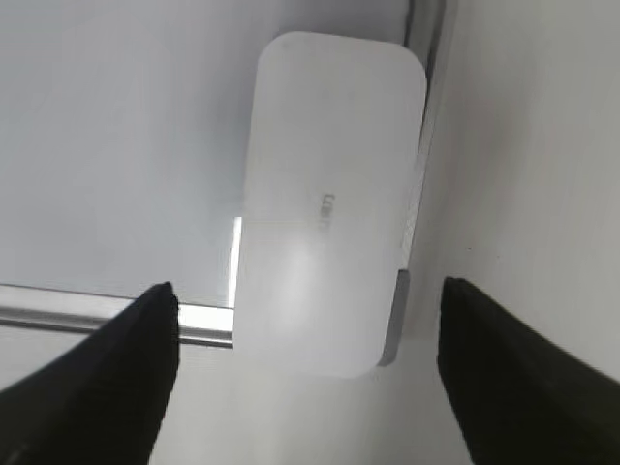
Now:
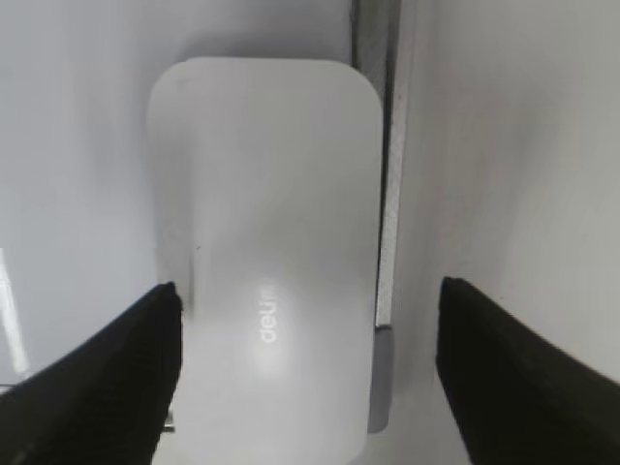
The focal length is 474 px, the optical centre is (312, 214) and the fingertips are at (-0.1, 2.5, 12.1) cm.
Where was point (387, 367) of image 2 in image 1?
[402, 305]
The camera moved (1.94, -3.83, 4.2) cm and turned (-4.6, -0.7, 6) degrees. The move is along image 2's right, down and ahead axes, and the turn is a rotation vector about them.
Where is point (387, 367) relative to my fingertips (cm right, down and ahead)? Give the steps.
In image 1: (402, 305)
Lens distortion: small
Corrected for the turn = (402, 305) rotated by (4.6, 0.7, -6) degrees = (414, 256)
Disparity in y = 256 - 367 = -111 px
Pixels from centre = 256 - 214 = 42 px
Depth = (focal length * move down - pixels from centre * move ahead) / disparity = (474 * (-3.83) - 42 * 4.2) / (-111) = (-1815.42 - 176.4) / (-111) = -1991.82 / (-111) = 17.9 cm
Right of the camera = (x - centre x) * depth / focal length = (387 - 312) * 17.9 / 474 = 2.8 cm
Down from the camera = (y - centre y) * depth / focal length = (367 - 214) * 17.9 / 474 = 5.8 cm
From the fingertips = (right, down, depth) - fingertips = (2.8, 5.8, 17.9) - (-0.1, 2.5, 12.1) = (2.9, 3.3, 5.8) cm
Would the fingertips close on that exact spot? no
